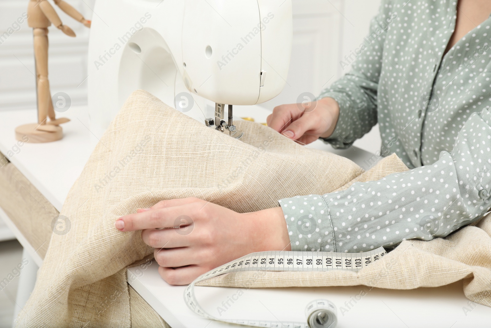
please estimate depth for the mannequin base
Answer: 1046 mm
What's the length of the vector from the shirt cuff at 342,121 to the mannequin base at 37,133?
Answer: 487 mm
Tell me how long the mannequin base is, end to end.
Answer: 75 mm
